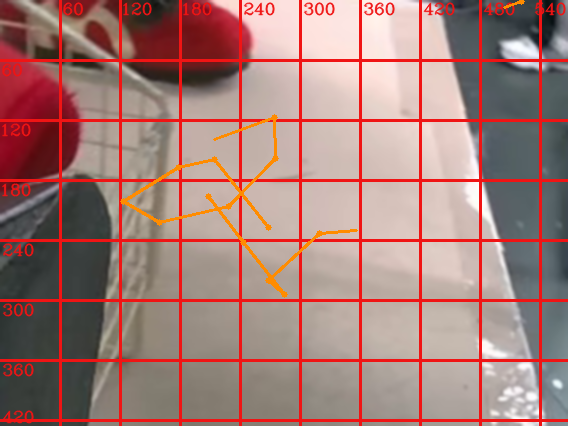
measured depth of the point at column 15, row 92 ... 12.5 cm
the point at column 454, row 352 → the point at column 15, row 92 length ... 26.1 cm
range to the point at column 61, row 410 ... 8.0 cm
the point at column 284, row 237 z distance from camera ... 39.6 cm
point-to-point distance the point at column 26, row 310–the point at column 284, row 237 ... 32.6 cm
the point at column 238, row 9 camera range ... 62.1 cm
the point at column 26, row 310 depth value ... 7.2 cm
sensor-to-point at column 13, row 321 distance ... 6.9 cm
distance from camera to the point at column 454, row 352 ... 34.8 cm
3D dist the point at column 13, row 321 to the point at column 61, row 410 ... 1.5 cm
